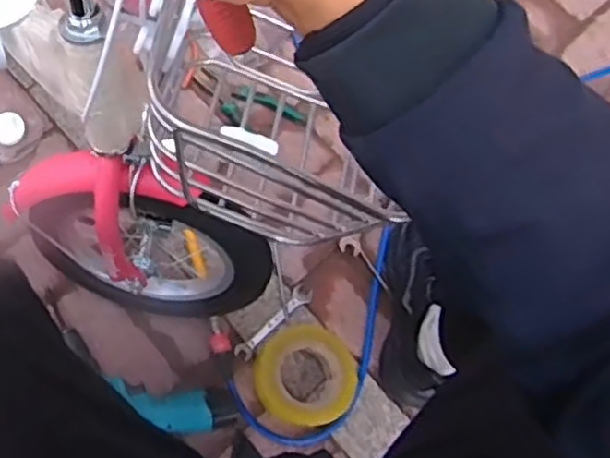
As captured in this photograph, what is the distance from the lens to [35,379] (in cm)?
47.7

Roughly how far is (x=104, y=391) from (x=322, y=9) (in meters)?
0.36

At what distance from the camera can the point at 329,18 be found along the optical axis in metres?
0.31

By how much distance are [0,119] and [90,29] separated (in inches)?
20.17

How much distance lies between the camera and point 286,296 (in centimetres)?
103.7

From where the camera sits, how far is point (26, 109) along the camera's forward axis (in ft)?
3.19

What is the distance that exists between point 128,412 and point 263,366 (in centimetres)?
41.5

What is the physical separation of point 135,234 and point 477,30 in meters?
0.58

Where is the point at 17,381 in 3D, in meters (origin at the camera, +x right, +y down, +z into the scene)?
(-0.201, 0.108, 0.466)

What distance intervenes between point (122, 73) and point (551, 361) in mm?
419

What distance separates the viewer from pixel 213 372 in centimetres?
96.9

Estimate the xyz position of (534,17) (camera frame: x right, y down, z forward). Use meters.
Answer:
(0.369, -0.361, 1.294)

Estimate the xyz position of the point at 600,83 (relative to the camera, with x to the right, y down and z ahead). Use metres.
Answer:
(0.452, -0.238, 1.264)

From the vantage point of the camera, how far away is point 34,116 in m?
0.98

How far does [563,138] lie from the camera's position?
1.052 ft

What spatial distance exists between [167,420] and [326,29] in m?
0.70

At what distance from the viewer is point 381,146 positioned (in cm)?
33.6

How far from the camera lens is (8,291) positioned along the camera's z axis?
479 mm
